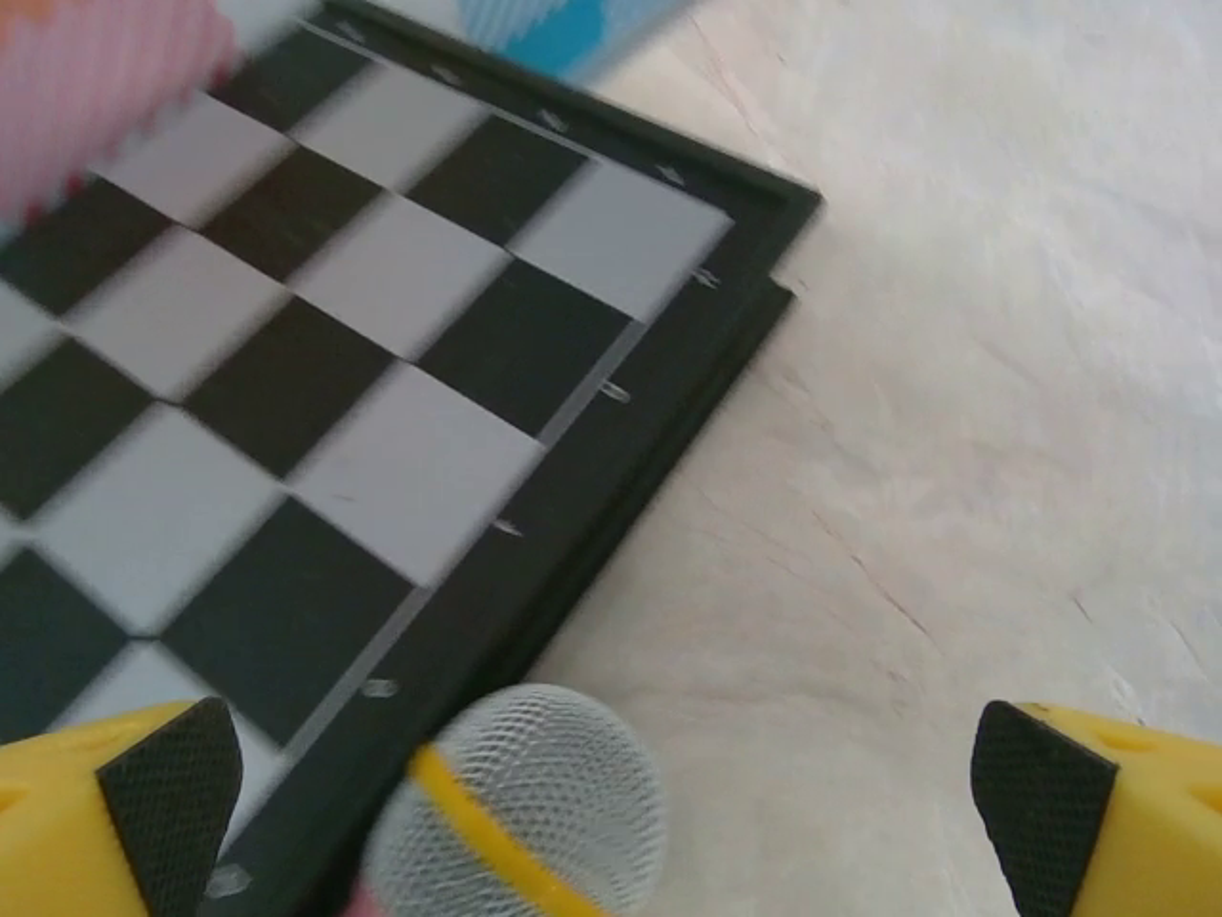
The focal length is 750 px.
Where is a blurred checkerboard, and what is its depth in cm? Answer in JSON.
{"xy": [287, 383], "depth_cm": 17.3}
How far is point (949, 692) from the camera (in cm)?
17.6
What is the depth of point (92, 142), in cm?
21.1
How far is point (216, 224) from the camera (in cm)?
19.7
